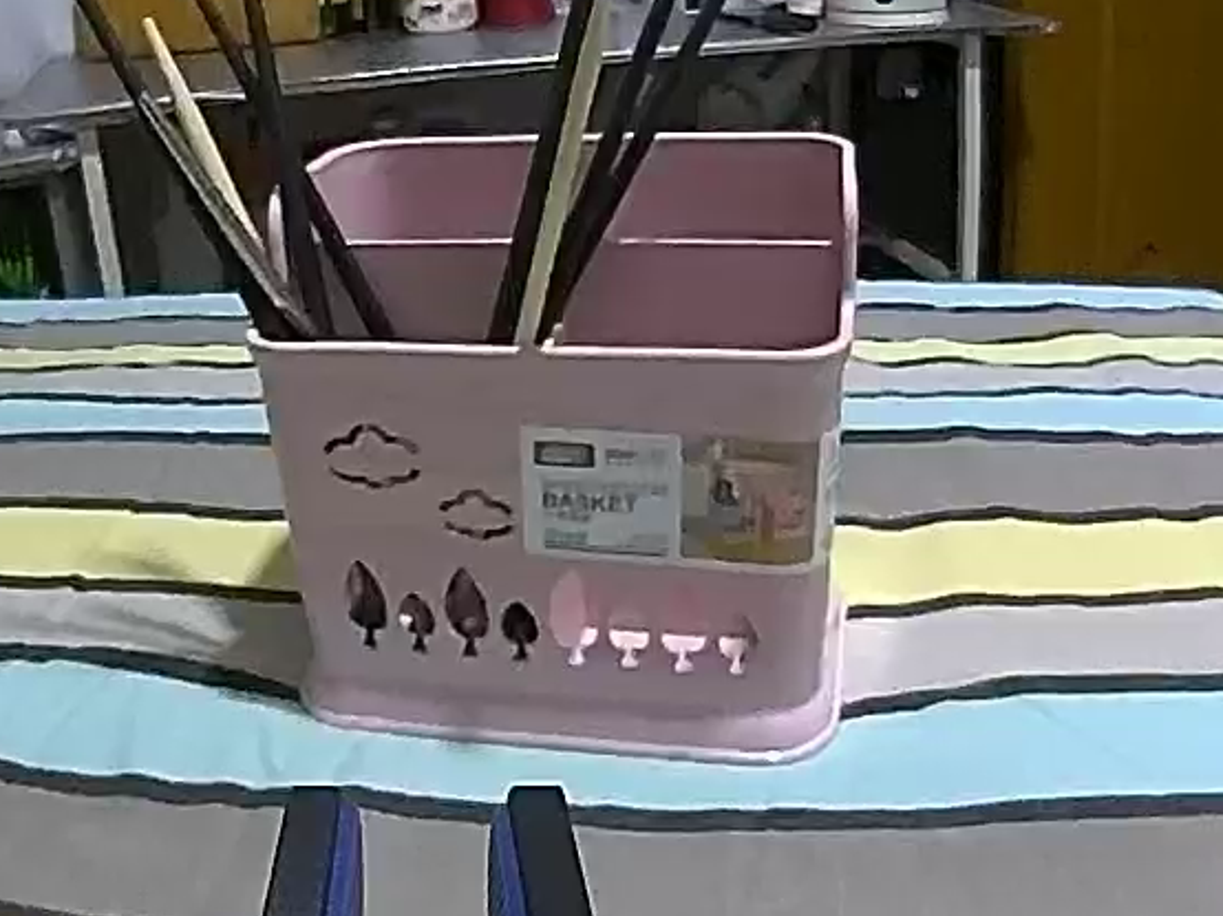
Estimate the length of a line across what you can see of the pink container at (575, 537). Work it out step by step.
Actual size ≈ 13.8 cm
Edges: (271, 428), (836, 449)
Size in the image = sqrt((836 - 271)^2 + (449 - 428)^2) = 565 px
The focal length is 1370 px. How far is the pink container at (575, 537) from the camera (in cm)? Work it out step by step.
Depth = focal length * actual size / size in the image = 1370 * 13.8 / 565 = 33.5 cm
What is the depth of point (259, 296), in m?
0.34
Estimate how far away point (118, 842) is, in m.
0.33
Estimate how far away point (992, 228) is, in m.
1.62
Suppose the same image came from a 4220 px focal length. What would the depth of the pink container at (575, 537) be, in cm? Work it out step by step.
Depth = focal length * actual size / size in the image = 4220 * 13.8 / 565 = 103.1 cm
